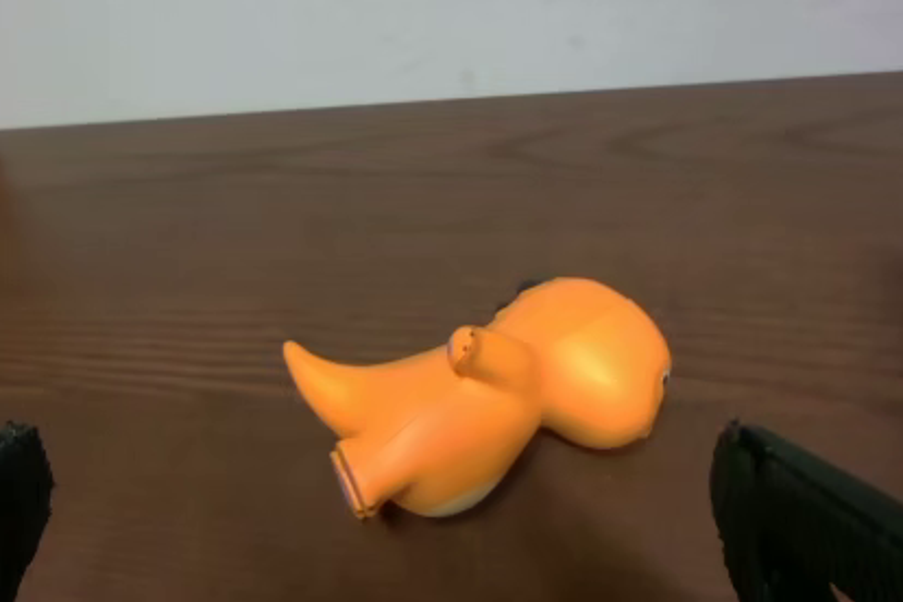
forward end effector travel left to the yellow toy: 4.6 inches
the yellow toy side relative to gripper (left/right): right
